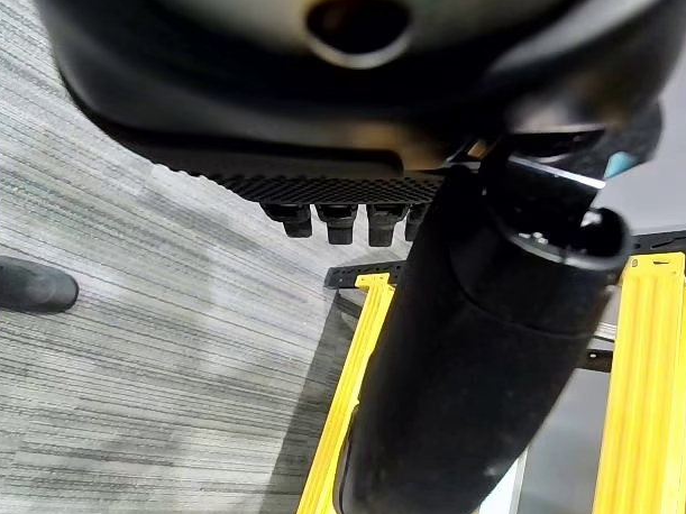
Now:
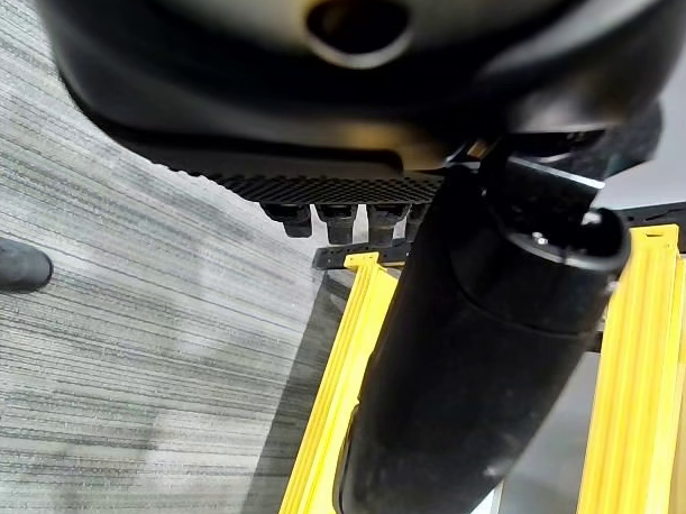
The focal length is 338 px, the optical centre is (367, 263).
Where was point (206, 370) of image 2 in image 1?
[220, 388]
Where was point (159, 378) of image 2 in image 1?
[176, 396]
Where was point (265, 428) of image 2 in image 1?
[277, 445]
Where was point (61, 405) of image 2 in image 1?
[82, 422]
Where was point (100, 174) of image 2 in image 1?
[125, 201]
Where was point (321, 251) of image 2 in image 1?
[333, 271]
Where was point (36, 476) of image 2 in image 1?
[57, 491]
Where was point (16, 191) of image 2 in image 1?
[46, 218]
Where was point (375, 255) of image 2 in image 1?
[386, 276]
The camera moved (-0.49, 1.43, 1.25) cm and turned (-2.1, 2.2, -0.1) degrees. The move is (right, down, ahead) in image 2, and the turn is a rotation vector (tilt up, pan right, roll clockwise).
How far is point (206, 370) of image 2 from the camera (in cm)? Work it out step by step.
Same point in image 1: (220, 388)
Lens distortion: small
Corrected for the turn = (220, 388) rotated by (2.1, -2.2, 0.1) degrees = (206, 376)
Parallax in y = 376 − 370 = 6 px, too small to triangulate
Depth by eye ≈ 60.0 cm
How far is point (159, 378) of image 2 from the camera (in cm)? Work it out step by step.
Same point in image 1: (176, 396)
Lens distortion: small
Corrected for the turn = (176, 396) rotated by (2.1, -2.2, 0.1) degrees = (161, 384)
Parallax in y = 384 − 378 = 6 px, too small to triangulate
Depth by eye ≈ 55.5 cm
